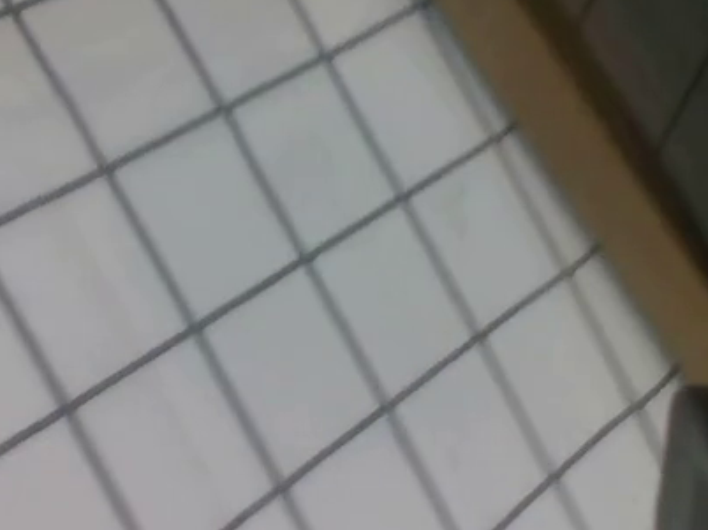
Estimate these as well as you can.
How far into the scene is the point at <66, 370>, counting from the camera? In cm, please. Around 27.4 centimetres.
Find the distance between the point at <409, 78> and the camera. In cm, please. Around 34.4 centimetres.
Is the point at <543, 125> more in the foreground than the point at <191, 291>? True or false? False.
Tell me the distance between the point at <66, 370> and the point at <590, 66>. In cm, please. Around 17.6 centimetres.
